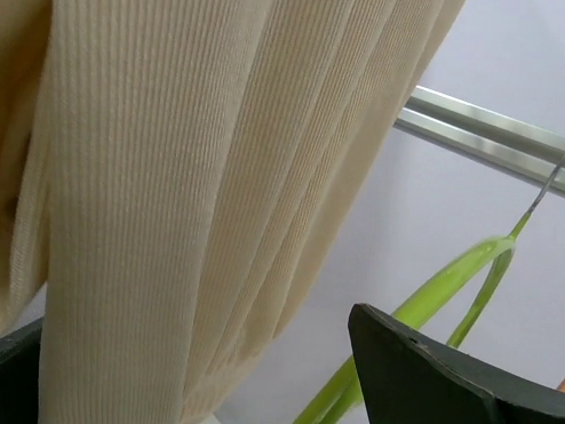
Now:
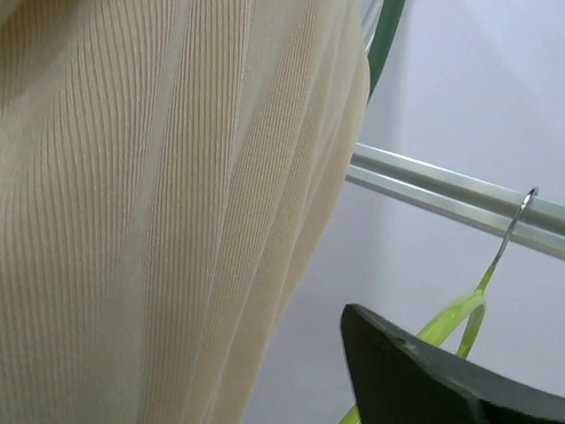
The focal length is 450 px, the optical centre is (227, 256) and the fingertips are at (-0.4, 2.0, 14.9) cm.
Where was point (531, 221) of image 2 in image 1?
out of view
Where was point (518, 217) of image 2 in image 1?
[563, 164]
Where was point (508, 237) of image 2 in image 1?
[549, 184]
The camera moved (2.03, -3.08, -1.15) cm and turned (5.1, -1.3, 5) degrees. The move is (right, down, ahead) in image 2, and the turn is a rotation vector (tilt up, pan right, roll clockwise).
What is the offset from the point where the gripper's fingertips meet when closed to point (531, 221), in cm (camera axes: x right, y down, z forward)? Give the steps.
Match in image 1: out of view, so can't triangulate
Estimated depth: about 29.3 cm
Right of the camera: about 20.1 cm
Down from the camera: about -2.3 cm
From the fingertips = (right, down, depth) - fingertips = (20.1, -2.3, 29.3) - (-0.4, 2.0, 14.9) = (20.5, -4.3, 14.4) cm
Between the fingers? no
